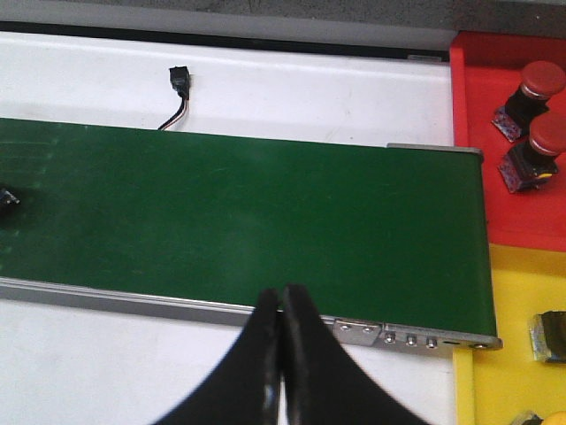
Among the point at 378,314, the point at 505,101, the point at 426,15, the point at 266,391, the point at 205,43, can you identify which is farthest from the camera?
the point at 205,43

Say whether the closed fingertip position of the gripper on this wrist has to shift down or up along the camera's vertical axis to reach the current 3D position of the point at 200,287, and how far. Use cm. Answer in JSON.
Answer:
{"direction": "down", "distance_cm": 3.1}

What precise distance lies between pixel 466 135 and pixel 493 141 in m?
0.049

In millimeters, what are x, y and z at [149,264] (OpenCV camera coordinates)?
(-99, 47, 334)

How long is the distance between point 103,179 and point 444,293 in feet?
0.938

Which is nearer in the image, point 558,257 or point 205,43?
point 558,257

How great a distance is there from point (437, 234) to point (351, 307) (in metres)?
0.088

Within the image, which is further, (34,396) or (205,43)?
(205,43)

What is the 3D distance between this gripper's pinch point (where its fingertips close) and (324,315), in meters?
0.200

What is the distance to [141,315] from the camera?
38.4 centimetres

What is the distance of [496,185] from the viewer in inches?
16.60

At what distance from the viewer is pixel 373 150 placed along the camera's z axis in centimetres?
36.9

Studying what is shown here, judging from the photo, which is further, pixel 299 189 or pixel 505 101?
pixel 505 101

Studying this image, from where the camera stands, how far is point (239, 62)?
52.0 cm

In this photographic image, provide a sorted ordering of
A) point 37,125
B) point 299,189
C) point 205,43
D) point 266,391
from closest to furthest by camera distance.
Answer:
1. point 266,391
2. point 299,189
3. point 37,125
4. point 205,43

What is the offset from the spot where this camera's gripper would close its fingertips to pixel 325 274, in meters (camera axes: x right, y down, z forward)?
(0.030, 0.021, 0.206)

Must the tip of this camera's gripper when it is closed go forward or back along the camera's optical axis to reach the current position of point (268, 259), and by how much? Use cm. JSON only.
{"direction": "forward", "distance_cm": 21.4}

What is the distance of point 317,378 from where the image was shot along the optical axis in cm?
7.2

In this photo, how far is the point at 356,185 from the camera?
35.5 cm

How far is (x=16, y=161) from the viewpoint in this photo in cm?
38.4

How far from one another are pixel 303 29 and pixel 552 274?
35.1 centimetres

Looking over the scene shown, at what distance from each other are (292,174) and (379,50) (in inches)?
9.51

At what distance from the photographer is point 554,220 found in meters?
0.401

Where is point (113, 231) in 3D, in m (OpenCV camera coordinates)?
(-0.133, 0.023, 0.348)

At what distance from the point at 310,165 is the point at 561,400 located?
26.3 centimetres

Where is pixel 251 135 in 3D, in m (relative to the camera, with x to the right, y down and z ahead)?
(-0.031, -0.072, 0.469)

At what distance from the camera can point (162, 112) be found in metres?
0.491
